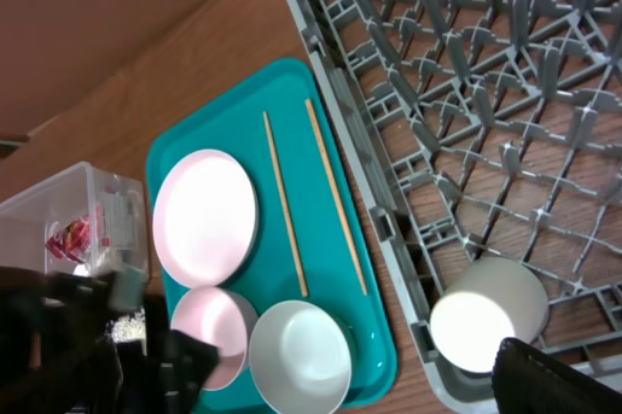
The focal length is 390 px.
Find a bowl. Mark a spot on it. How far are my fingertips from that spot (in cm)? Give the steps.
Where the fingertips would meet: pixel (303, 358), depth ≈ 9.5 cm
Bowl: pixel (301, 362), depth ≈ 44.2 cm
Forward = object depth - fingertip depth = 44.2 - 9.5 = 34.7 cm
Right of the fingertips ≈ -0.3 cm
Down from the fingertips ≈ 13.2 cm
Total distance = √(forward² + right² + down²) = √(34.7² + (-0.3)² + 13.2²) = 37.1 cm
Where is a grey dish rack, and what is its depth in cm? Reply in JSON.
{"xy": [454, 136], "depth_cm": 37.4}
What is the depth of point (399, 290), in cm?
30.0
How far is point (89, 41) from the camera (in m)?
0.63
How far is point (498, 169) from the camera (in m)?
0.36
